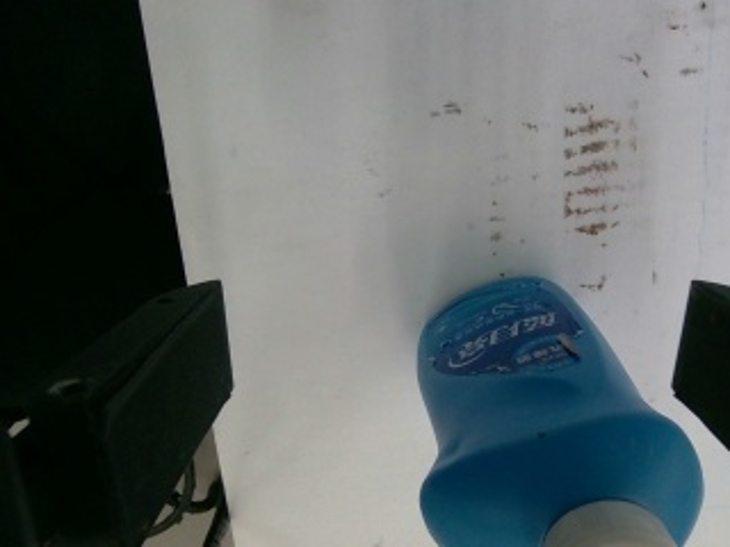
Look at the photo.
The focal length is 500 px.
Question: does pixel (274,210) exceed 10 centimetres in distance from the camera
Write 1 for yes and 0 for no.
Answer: 1

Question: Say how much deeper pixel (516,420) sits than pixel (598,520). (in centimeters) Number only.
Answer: 3

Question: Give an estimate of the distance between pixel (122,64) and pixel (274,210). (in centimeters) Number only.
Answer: 23

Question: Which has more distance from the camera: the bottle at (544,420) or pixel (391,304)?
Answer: pixel (391,304)

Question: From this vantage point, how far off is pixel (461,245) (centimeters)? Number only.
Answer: 28

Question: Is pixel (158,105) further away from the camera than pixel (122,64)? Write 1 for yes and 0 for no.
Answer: 0

